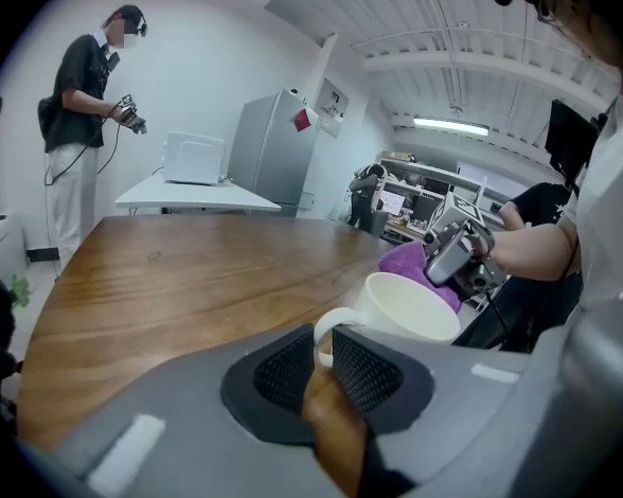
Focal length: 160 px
<question>How far back from the lens is the spot at [421, 269] in cm?</question>
<answer>15.3 cm.</answer>
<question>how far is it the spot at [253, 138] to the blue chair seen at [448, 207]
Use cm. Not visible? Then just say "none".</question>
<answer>none</answer>
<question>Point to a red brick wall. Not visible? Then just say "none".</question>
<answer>none</answer>
